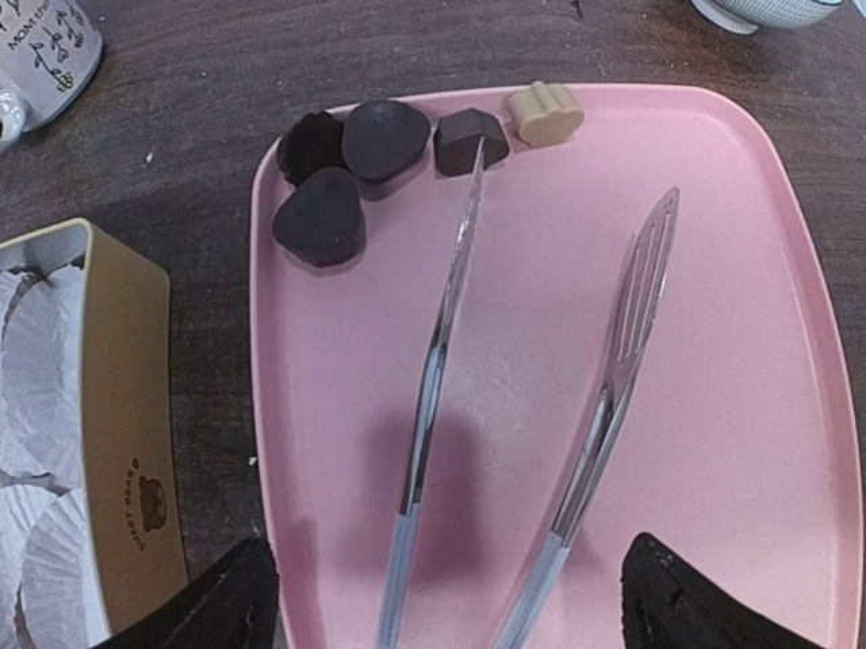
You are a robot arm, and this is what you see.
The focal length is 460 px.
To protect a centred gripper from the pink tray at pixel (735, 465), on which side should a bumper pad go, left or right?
Right
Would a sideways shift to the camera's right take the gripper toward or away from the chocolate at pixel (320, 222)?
Away from
